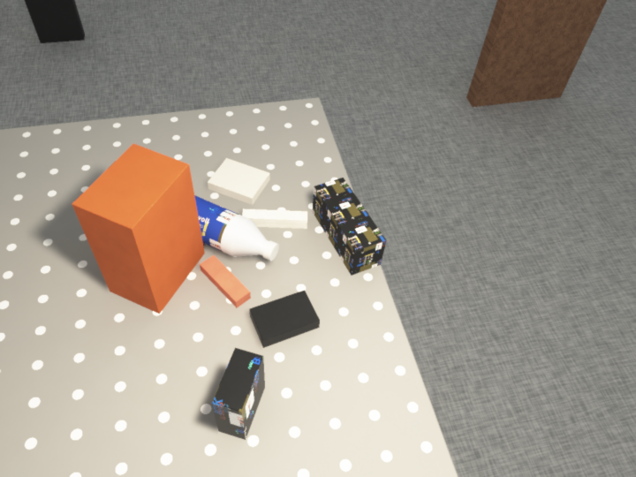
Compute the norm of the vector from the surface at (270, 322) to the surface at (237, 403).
~17.5 cm
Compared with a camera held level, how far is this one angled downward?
~51 deg
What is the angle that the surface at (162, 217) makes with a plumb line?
~0 deg
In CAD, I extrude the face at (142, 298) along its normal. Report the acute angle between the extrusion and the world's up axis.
~90 deg
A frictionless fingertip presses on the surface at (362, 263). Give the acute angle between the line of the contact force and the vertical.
~90 deg
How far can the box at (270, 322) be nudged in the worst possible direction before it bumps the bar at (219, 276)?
~2.5 cm
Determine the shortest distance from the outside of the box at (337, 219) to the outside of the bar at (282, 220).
~1.6 cm
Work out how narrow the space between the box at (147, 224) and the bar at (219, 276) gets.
~1.3 cm
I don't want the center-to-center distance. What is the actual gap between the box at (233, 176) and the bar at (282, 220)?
~2.9 cm
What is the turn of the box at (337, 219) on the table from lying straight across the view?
~65 deg
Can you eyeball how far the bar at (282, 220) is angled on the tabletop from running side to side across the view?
~0 deg
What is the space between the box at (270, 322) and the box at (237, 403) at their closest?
~5.7 cm
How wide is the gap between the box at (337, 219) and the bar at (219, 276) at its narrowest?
~16.6 cm
